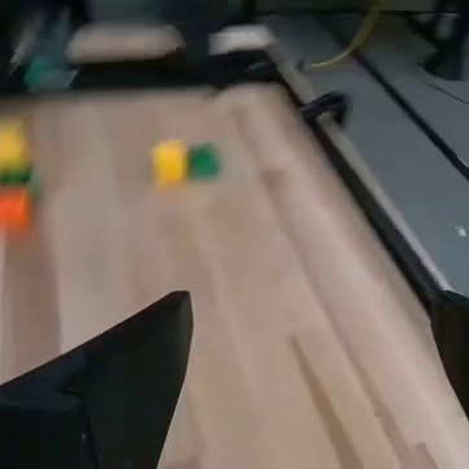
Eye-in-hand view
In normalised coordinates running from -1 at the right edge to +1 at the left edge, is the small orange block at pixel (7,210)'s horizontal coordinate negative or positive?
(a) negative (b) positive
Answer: (b)
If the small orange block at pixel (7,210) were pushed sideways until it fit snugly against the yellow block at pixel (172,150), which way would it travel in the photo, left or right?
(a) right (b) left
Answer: (a)
